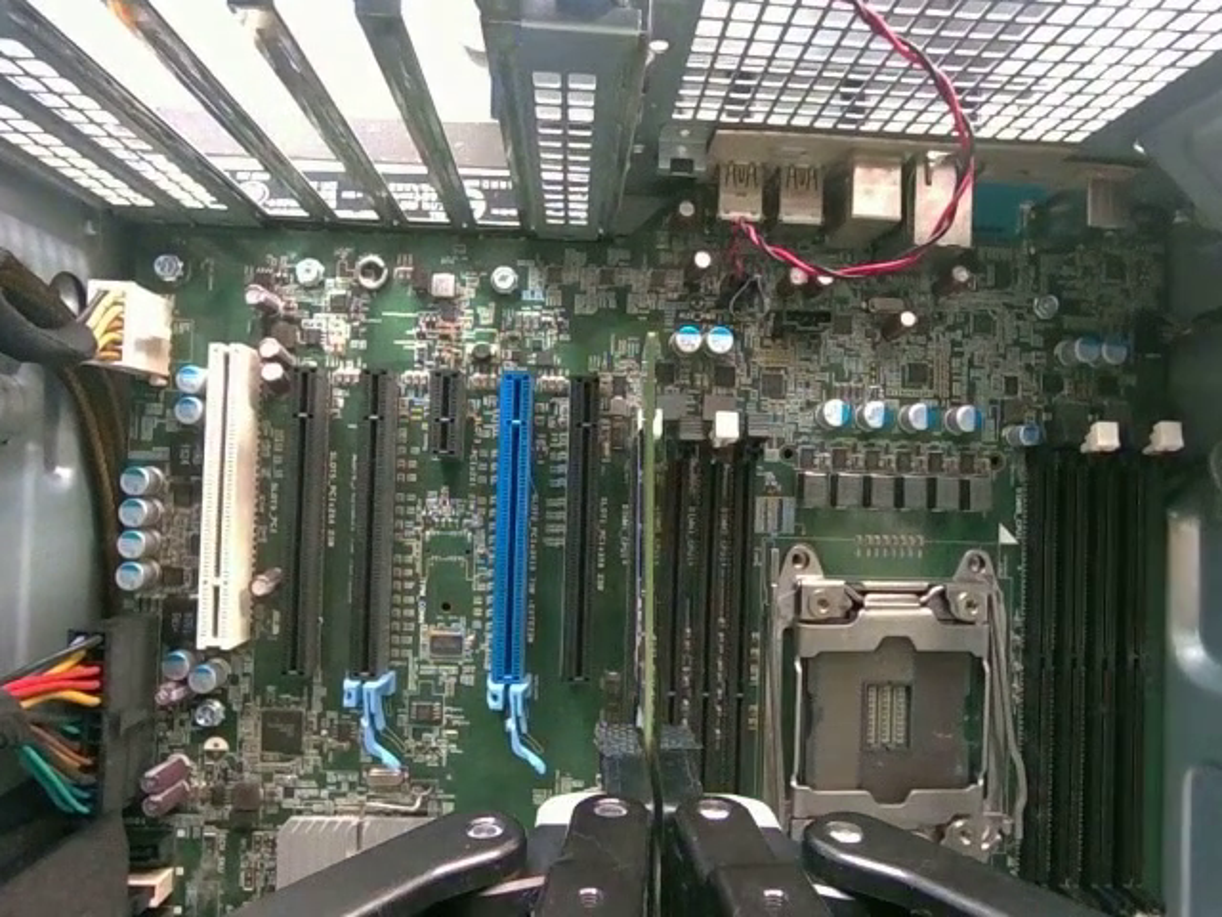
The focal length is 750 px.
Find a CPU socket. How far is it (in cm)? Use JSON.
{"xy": [886, 698], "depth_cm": 22.9}
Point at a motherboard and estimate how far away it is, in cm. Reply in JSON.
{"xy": [440, 631], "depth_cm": 22.5}
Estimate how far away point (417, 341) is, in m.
0.23
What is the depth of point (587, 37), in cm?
12.4
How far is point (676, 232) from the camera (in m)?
0.23
